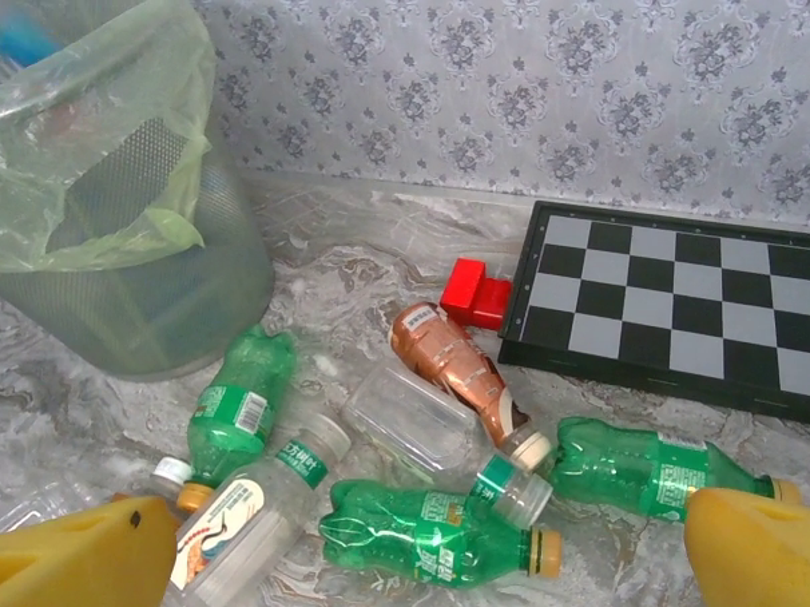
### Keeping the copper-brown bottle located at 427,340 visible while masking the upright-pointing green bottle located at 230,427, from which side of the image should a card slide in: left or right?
Left.

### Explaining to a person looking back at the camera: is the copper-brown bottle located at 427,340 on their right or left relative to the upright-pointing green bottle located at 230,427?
Left.

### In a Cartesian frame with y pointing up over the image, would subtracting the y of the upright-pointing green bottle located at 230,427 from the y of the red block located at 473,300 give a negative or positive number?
Positive.

